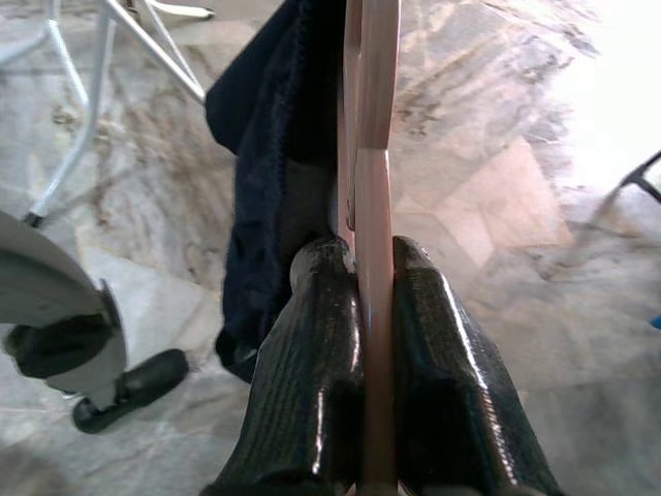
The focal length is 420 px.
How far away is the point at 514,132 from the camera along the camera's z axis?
1078 mm

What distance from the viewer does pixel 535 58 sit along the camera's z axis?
124.7 centimetres

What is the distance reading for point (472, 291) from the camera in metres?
0.848

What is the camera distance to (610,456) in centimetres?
77.5

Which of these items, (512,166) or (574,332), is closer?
(574,332)

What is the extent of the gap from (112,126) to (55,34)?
203 millimetres

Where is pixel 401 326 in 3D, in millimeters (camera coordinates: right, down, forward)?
(11, 12, 64)

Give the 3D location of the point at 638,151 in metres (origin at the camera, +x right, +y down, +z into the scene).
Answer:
(0.812, -0.245, 1.092)

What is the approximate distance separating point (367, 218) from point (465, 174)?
3.235 ft

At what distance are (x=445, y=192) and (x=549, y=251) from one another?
25.8 cm

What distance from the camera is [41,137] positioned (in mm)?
930

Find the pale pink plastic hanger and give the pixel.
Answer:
(375, 155)

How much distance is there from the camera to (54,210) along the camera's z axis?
0.849m

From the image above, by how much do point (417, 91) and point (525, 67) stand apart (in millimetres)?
367

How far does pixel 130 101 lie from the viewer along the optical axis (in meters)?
0.997

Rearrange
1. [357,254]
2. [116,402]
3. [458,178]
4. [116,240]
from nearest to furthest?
[357,254] < [116,402] < [116,240] < [458,178]

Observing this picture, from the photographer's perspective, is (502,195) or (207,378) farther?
(502,195)

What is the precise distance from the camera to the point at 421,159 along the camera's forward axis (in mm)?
1000
